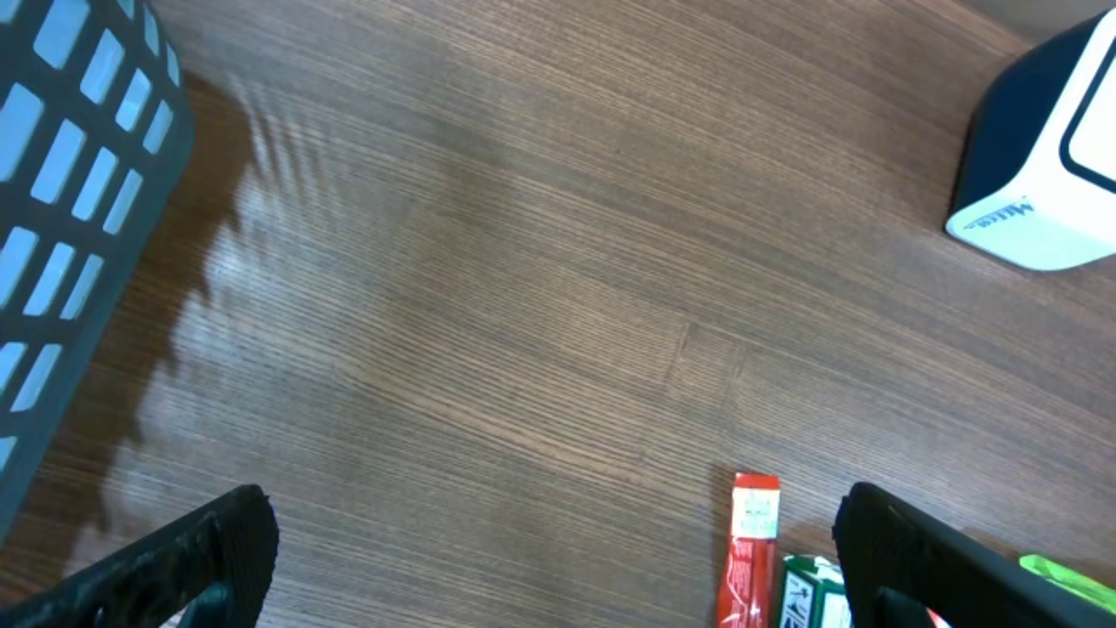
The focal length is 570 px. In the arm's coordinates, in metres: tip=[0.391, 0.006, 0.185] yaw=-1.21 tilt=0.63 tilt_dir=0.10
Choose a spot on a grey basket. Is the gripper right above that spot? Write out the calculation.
Grey basket: pixel (95, 114)
Going straight down, the gripper lands at: (485, 438)
Error right in the image ≈ -0.140 m
Error up in the image ≈ 0.114 m
Image right, in the arm's axes = (cos(yaw), sin(yaw)) = (cos(-1.21), sin(-1.21)) = (0.353, -0.936)
Image up, in the arm's axes = (-sin(yaw), cos(yaw)) = (0.936, 0.353)
Move = error right · image right + error up · image up = -0.140 · (0.353, -0.936) + 0.114 · (0.936, 0.353) = (0.057, 0.171) m
Target = tip + move = (0.391, 0.006) + (0.057, 0.171) = (0.448, 0.177) m
Length of the move = √(0.057² + 0.171²) = 0.180 m
Lined up (within 0.02 m)? 0.180 ≥ 0.02, so no
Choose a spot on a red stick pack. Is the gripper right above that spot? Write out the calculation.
Red stick pack: pixel (750, 564)
Going straight down, the gripper lands at: (485, 438)
Error right in the image ≈ 0.142 m
Error up in the image ≈ -0.066 m
Image right, in the arm's axes = (cos(yaw), sin(yaw)) = (cos(-1.21), sin(-1.21)) = (0.353, -0.936)
Image up, in the arm's axes = (-sin(yaw), cos(yaw)) = (0.936, 0.353)
Move = error right · image right + error up · image up = 0.142 · (0.353, -0.936) + (-0.066) · (0.936, 0.353) = (-0.012, -0.156) m
Target = tip + move = (0.391, 0.006) + (-0.012, -0.156) = (0.379, -0.150) m
Length of the move = √((-0.012)² + (-0.156)²) = 0.156 m
Lined up (within 0.02 m)? 0.156 ≥ 0.02, so no
